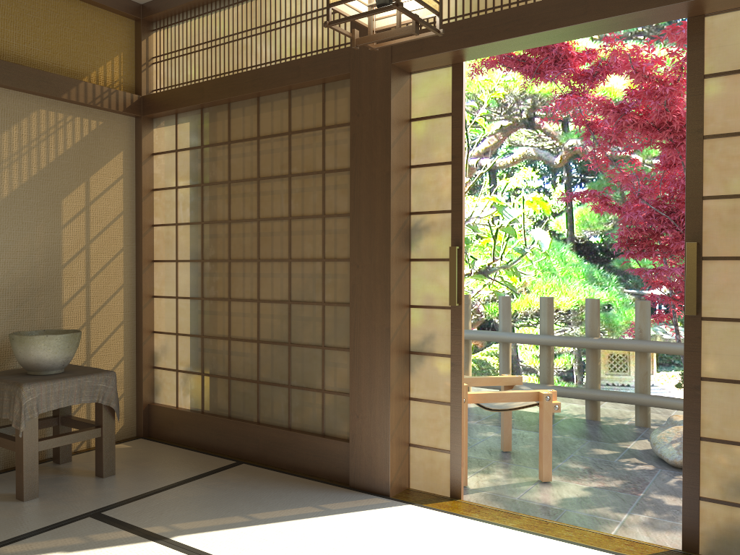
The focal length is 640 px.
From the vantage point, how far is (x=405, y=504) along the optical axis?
10.5 ft

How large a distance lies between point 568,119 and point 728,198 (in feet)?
21.7

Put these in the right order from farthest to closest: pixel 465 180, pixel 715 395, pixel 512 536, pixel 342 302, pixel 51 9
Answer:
pixel 465 180 > pixel 51 9 > pixel 342 302 > pixel 512 536 > pixel 715 395

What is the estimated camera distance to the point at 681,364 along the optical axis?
831 centimetres

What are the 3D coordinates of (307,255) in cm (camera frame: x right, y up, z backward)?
(-36, 13, -372)

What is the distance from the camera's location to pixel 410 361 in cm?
346

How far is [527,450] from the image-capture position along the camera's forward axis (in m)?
4.52

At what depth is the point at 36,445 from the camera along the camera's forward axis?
3.26 m

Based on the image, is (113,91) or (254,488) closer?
(254,488)

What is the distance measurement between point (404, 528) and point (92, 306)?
101 inches

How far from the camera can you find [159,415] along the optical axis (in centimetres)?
443

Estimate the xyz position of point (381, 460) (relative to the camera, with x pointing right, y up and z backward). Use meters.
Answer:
(0.06, -0.95, -3.33)

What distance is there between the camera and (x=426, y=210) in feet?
11.1

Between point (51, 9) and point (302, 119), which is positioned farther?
point (51, 9)

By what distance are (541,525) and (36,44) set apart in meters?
3.92

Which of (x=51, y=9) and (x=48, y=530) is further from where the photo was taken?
(x=51, y=9)

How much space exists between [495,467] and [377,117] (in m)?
2.35

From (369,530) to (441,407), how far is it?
2.50 feet

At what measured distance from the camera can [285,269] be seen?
3815 millimetres

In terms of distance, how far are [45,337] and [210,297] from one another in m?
1.06

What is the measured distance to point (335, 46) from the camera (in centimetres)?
358

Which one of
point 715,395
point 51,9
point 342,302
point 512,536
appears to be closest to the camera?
point 715,395

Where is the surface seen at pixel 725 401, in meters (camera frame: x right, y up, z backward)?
(1.45, -0.51, -2.62)
